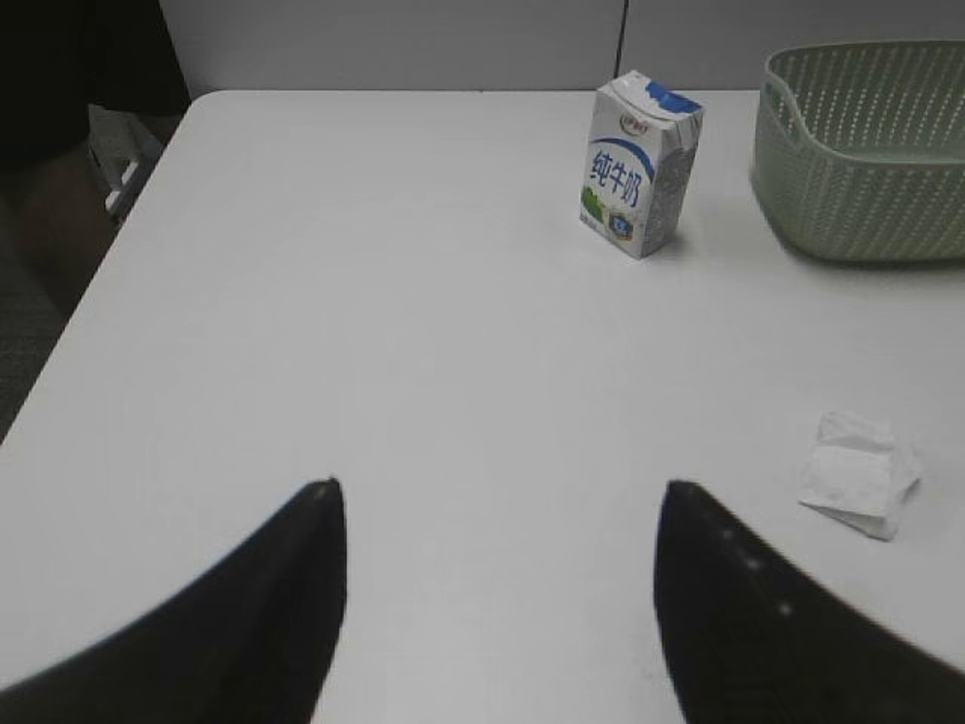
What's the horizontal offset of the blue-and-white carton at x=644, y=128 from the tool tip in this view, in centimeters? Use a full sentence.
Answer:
With respect to the gripper tips, the lateral displacement of the blue-and-white carton at x=644, y=128 is 9.3 centimeters to the right.
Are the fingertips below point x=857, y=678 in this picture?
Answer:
No.
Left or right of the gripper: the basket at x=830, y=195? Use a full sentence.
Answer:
With the gripper as reference, the basket at x=830, y=195 sits to the right.
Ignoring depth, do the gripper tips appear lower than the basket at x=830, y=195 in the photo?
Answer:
Yes.
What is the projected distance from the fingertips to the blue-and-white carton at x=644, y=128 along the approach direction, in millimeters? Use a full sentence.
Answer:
Ignoring sideways offset, the blue-and-white carton at x=644, y=128 is ahead of the fingertips along the gripper's axis by 378 millimeters.
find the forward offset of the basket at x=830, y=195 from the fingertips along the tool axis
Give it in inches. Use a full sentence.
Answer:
In the pointing direction, the distance still to close between the jaws and the basket at x=830, y=195 is 14.5 inches.
